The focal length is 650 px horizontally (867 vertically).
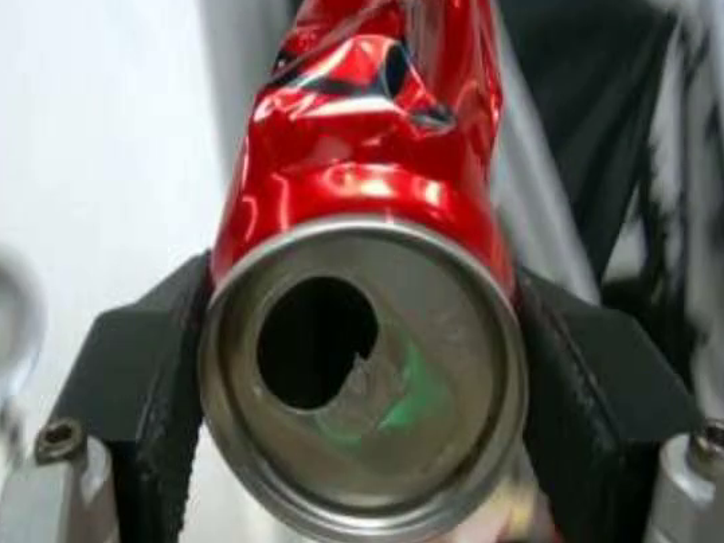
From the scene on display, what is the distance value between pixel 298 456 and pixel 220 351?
0.075 feet

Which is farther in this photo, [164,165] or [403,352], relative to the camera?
[164,165]

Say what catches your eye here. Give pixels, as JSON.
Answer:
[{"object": "red can", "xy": [378, 195]}]

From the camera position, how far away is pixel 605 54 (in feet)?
4.116

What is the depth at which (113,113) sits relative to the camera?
894 millimetres

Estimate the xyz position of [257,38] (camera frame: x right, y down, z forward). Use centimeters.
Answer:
(-14.6, -24.1, 89.7)

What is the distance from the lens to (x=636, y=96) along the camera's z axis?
127.9 centimetres

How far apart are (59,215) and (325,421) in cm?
94.7

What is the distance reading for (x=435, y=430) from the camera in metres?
0.121

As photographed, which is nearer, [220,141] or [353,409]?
[353,409]

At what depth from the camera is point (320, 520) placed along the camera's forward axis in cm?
12.6

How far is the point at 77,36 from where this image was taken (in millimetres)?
902

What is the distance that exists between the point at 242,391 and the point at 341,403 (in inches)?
0.71

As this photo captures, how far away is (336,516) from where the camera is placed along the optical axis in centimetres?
12.7

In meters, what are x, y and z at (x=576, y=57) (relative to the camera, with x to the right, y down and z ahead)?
(0.385, -0.291, 1.230)

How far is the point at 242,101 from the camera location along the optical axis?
862 mm

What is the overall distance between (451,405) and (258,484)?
38mm

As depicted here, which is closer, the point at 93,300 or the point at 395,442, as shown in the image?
the point at 395,442
